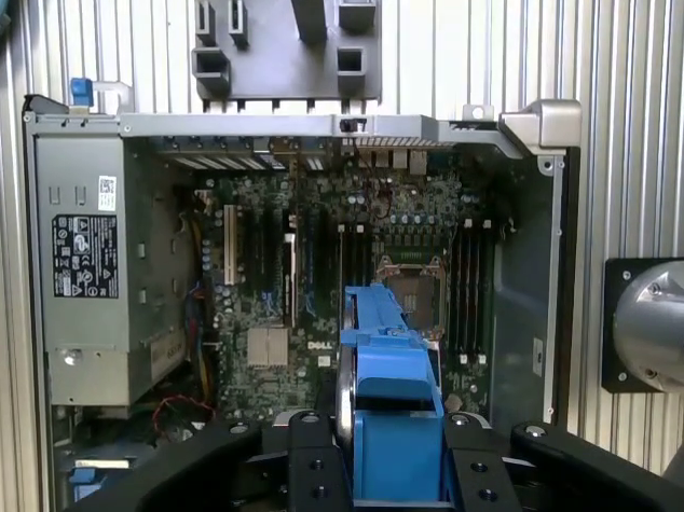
- the blue bracket at pixel x=388, y=363 depth value: 117 millimeters
- the spot at x=94, y=291 range from camera: 327 millimeters
- 3D dist the spot at x=638, y=43 to the spot at x=94, y=291: 605 millimeters
- additional distance the spot at x=641, y=141 beyond the spot at x=86, y=473: 138 millimeters
- the spot at x=237, y=222 → the blue bracket at pixel x=388, y=363 length: 381 millimeters
- d(the spot at x=641, y=141, the spot at x=408, y=239): 291 millimeters
- the spot at x=237, y=222 distance from viewpoint: 470 millimeters
- line length the spot at x=86, y=473 to the spot at x=536, y=468: 374 millimeters
